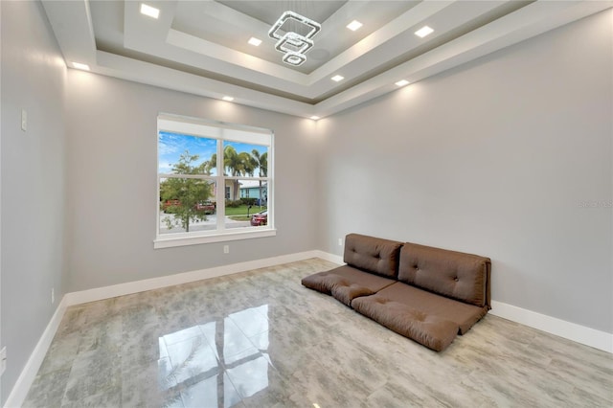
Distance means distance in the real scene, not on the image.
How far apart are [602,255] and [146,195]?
16.3 ft

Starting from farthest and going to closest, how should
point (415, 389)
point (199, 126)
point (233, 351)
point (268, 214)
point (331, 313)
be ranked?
point (268, 214), point (199, 126), point (331, 313), point (233, 351), point (415, 389)

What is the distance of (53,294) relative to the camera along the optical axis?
246 centimetres

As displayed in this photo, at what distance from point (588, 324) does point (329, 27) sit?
3810mm

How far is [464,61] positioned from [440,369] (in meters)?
3.20

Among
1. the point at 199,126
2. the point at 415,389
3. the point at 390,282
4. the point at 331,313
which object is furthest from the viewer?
the point at 199,126

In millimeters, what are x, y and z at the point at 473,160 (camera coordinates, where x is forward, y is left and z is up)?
(2998, -1956, 510)

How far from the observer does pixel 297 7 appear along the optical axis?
2686 millimetres

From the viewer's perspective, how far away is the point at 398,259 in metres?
3.58

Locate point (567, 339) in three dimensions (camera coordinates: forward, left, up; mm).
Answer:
(2338, -2382, -1237)

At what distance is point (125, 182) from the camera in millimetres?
3383

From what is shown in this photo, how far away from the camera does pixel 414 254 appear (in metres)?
3.32

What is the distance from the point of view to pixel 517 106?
8.71 feet

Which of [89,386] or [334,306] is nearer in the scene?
[89,386]

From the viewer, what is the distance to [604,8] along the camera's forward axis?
214cm

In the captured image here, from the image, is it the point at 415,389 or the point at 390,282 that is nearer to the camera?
the point at 415,389

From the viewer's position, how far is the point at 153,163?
11.7 ft

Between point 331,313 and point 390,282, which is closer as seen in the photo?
point 331,313

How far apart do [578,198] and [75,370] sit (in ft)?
14.5

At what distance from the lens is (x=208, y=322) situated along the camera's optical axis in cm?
267

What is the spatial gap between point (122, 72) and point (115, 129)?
2.32 feet

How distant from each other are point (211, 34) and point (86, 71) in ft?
5.29

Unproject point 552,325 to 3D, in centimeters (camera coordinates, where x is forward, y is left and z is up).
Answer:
(244, -234, -115)
